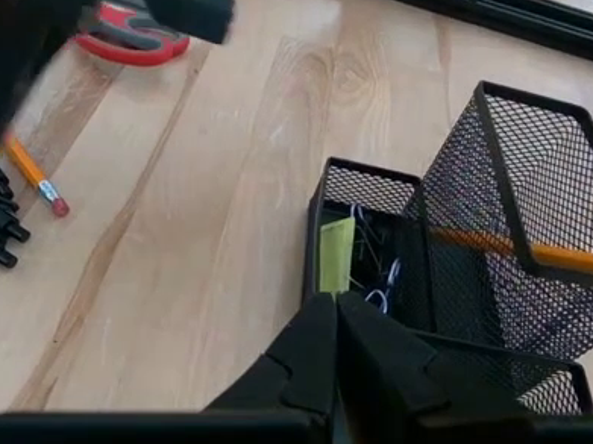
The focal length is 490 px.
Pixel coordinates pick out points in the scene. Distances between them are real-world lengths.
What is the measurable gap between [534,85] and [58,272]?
1.371ft

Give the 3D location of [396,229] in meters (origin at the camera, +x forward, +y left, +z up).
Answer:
(0.265, -0.054, -0.004)

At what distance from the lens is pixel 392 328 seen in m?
0.084

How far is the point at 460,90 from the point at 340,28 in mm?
114

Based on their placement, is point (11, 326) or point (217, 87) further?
point (217, 87)

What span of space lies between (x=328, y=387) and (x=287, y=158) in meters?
0.245

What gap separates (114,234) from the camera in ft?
0.778

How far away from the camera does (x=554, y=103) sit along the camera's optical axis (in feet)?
0.702

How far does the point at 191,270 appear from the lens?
0.235 m

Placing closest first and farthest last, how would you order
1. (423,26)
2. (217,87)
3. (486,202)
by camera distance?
(486,202) → (217,87) → (423,26)

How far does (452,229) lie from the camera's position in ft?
0.709

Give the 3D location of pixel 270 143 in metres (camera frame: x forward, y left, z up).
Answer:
(0.307, 0.016, 0.049)

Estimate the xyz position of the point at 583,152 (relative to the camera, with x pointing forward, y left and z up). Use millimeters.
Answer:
(213, -123, 30)

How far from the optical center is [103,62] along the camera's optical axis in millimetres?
318

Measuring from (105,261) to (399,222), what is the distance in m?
0.151

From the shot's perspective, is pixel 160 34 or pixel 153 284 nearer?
pixel 153 284

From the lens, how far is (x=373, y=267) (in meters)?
0.250

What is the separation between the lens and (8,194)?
9.09 inches

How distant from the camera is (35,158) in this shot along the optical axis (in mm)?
255

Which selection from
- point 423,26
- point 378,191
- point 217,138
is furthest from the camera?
point 423,26

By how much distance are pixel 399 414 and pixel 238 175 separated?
232 mm

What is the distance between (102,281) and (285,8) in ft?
0.991

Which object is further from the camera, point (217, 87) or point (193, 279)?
point (217, 87)
